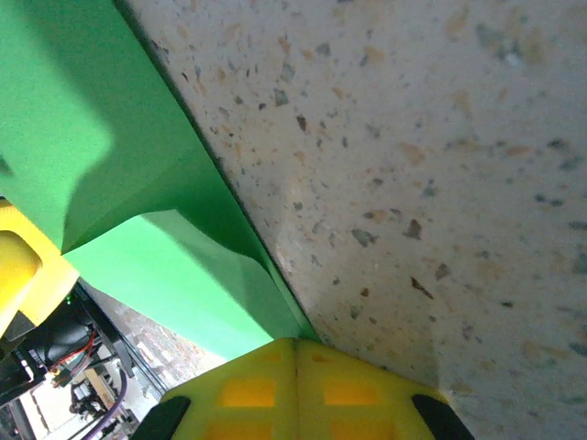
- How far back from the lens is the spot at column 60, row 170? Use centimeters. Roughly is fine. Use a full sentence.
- The camera is separated from the spot at column 60, row 170 by 10cm.
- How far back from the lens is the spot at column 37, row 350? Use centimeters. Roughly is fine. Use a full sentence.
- The camera is separated from the spot at column 37, row 350 by 37cm.
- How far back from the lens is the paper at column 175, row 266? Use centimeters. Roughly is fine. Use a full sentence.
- The camera is separated from the paper at column 175, row 266 by 10cm.
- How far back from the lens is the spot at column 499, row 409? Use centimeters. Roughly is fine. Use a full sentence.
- The camera is separated from the spot at column 499, row 409 by 6cm.
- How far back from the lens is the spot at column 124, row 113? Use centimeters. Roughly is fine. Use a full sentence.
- The camera is separated from the spot at column 124, row 113 by 8cm.
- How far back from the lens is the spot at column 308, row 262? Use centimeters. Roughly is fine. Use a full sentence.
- The camera is separated from the spot at column 308, row 262 by 7cm.
